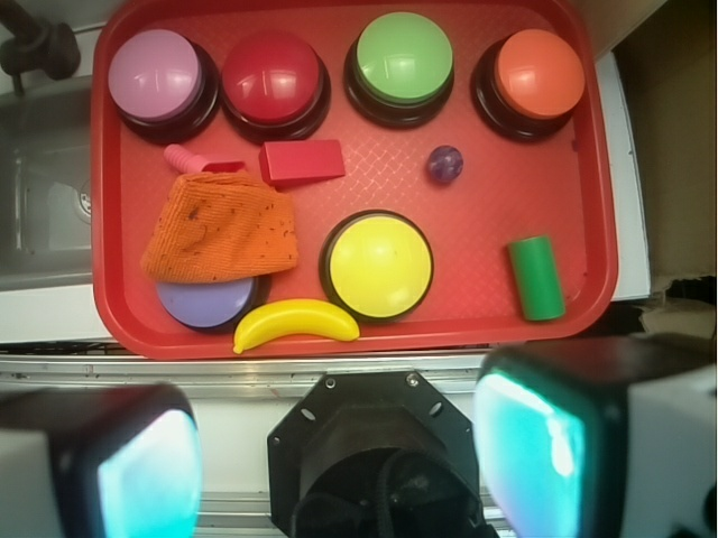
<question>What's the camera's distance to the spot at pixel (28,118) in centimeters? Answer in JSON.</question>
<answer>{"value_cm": 30.3}</answer>
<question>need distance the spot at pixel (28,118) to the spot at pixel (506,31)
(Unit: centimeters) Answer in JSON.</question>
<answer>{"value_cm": 42.6}</answer>
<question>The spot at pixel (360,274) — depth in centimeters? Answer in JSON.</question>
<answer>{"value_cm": 25.7}</answer>
